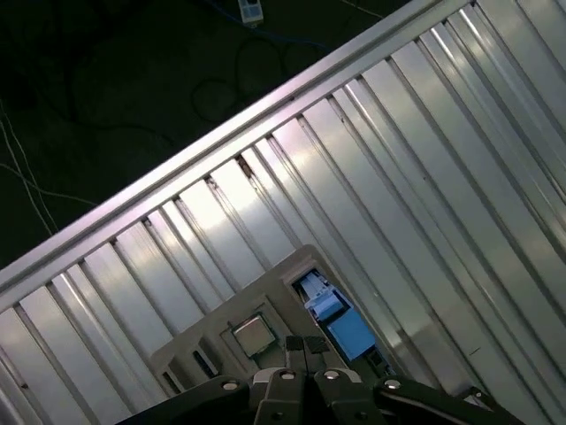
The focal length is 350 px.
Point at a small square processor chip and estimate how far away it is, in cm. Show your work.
Position in the image: (254, 335)
Edges: (245, 322), (264, 351)
Apparent span = √((264 − 245)² + (351 − 322)²) = 35 px
Real span ≈ 3.4 cm
Distance = focal length × real span / apparent span = 350 × 3.4 / 35 = 34.0 cm
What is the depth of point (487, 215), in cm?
38.8
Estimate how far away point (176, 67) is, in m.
1.195
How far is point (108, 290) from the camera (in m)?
0.369
